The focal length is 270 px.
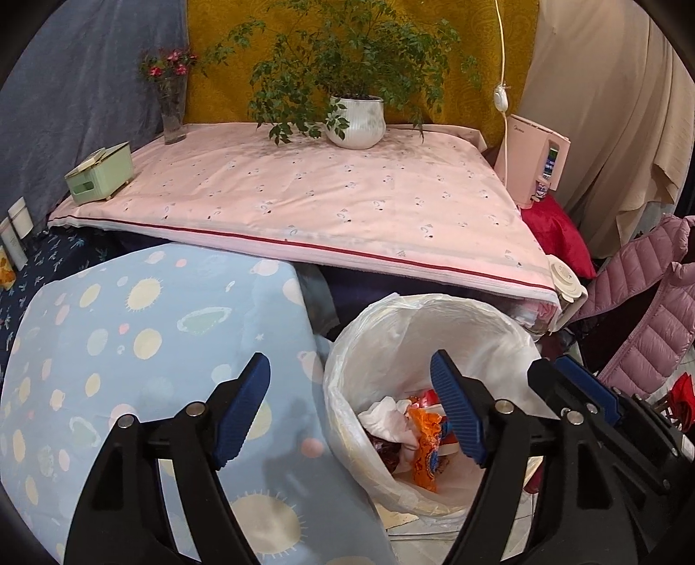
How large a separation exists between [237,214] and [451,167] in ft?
1.67

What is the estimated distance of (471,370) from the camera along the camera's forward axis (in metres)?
0.35

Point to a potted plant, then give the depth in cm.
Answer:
(357, 122), 56.3 cm

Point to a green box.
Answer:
(99,174)

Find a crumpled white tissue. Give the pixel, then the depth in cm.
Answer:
[386,420], 33.3 cm

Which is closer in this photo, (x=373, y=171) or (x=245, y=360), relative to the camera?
(x=245, y=360)

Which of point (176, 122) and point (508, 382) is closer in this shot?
point (508, 382)

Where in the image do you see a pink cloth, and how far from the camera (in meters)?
[304,195], 0.434 meters

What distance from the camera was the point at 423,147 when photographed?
2.232ft

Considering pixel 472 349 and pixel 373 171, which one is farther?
pixel 373 171

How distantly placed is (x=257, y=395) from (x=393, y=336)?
9.99 inches

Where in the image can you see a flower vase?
(174, 113)

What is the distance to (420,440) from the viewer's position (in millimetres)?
327

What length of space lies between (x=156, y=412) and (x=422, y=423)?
34.4cm

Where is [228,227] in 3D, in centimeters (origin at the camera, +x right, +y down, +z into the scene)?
(-17.7, -8.2, 36.1)

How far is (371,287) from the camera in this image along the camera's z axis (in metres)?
0.58

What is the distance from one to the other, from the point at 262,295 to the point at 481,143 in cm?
80.8

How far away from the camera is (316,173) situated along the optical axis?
506 millimetres

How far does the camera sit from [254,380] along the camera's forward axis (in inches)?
3.77

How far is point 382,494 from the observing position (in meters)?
0.16

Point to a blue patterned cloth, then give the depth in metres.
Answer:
(152,347), 0.251 metres

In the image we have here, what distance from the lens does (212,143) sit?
27.51 inches

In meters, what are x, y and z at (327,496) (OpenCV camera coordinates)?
(-0.017, 0.176, 0.168)
